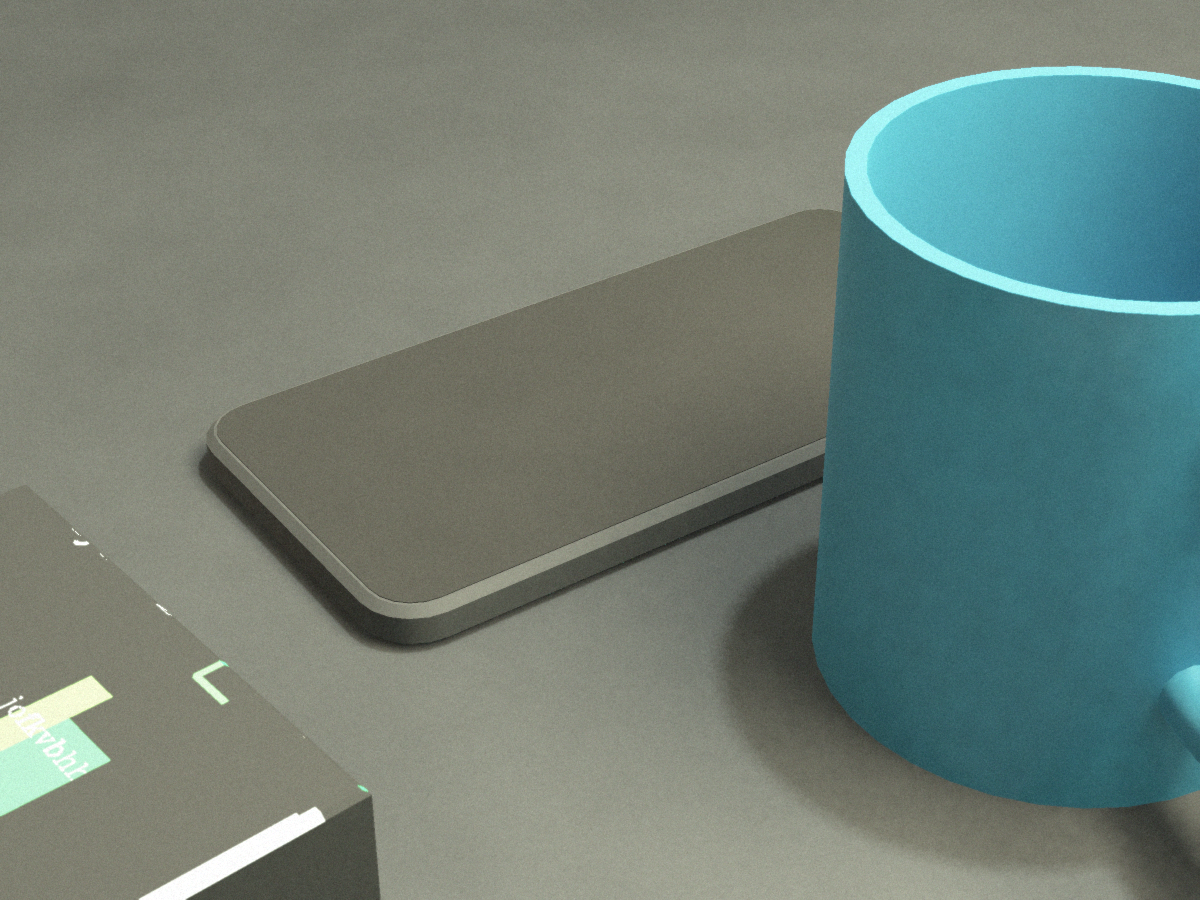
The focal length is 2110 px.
Let me check the distance from the spot at pixel x=90, y=899 to the phone at x=549, y=433. (in inches)
6.0
what is distance of the phone at x=549, y=433 to the camera
(in inches)
14.6
I need to know which of the spot at pixel x=824, y=42 and the spot at pixel x=1107, y=395 is farther from the camera.
spot at pixel x=824, y=42
The spot at pixel x=1139, y=666 and the spot at pixel x=729, y=435: which of them is farther from the lens?
spot at pixel x=729, y=435
I'd like to know which is nearer the camera: the spot at pixel x=1041, y=532 or the spot at pixel x=425, y=434.
spot at pixel x=1041, y=532
